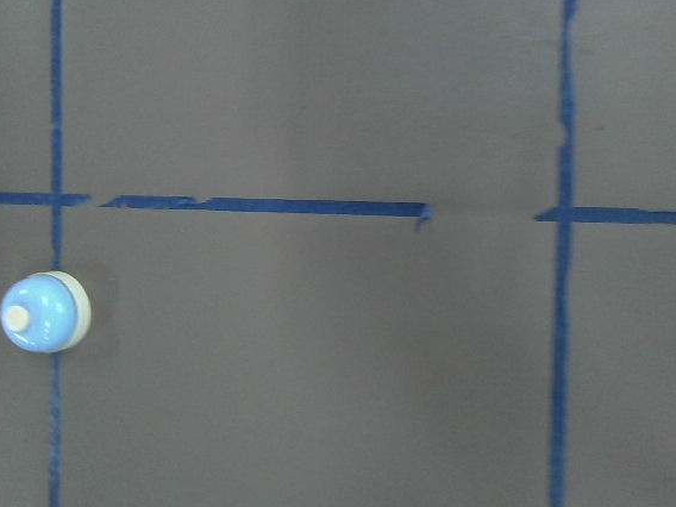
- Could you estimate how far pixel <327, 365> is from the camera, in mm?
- approx. 409 mm
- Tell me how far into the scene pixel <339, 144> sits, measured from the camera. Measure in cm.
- approx. 39.9 cm
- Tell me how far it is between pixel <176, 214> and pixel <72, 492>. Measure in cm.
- approx. 24.7 cm
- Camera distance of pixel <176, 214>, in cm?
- approx. 43.2 cm
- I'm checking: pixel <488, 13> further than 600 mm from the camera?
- no
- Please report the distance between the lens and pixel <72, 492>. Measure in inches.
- approx. 18.3 in
